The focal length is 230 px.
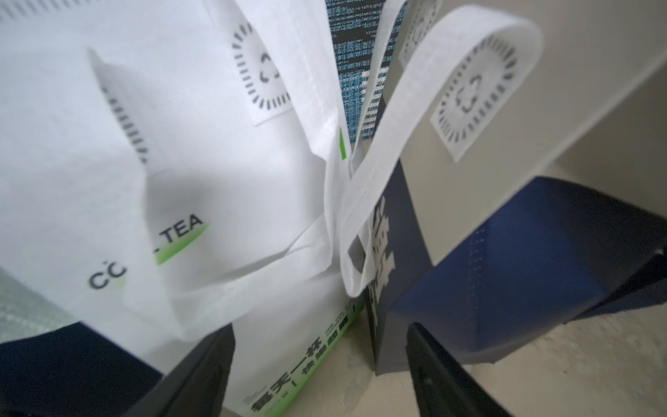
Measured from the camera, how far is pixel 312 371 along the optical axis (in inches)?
7.44

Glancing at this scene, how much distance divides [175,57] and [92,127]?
0.091 feet

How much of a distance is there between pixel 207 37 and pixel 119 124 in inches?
1.35

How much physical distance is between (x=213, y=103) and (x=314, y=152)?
0.037m

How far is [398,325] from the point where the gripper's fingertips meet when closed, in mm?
71

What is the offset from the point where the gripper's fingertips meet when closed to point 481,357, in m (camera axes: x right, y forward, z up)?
(0.121, 0.081, -0.059)

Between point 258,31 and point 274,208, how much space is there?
0.060 m

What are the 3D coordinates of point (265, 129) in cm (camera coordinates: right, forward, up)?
(-2.2, 8.9, 2.6)

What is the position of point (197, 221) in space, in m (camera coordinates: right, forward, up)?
(-0.045, 0.085, -0.006)

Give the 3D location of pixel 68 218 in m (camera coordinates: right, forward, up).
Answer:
(-0.066, 0.060, -0.004)

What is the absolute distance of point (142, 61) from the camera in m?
0.063

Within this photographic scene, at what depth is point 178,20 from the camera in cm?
6.5

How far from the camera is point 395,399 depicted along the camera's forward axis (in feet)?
0.623

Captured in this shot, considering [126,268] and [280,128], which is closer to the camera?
[126,268]

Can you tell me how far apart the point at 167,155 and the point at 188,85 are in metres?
0.021

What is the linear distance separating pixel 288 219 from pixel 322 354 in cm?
13.5

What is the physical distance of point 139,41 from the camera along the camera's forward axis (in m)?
0.061

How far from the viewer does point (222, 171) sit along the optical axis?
3.33 inches

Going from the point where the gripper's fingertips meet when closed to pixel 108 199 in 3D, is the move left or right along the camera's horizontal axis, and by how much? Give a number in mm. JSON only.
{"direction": "left", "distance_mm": 59}

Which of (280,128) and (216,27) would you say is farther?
(280,128)

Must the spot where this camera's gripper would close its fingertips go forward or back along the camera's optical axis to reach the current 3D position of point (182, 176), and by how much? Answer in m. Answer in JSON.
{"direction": "back", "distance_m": 0.018}

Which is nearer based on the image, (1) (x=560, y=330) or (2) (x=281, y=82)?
(2) (x=281, y=82)

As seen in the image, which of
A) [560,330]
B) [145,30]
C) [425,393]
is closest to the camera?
[145,30]

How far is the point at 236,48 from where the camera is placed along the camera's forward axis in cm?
7.5

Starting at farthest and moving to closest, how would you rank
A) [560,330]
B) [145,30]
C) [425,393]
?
[560,330] > [425,393] > [145,30]

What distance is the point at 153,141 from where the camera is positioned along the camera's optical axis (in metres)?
0.068

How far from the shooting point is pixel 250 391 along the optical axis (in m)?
0.143
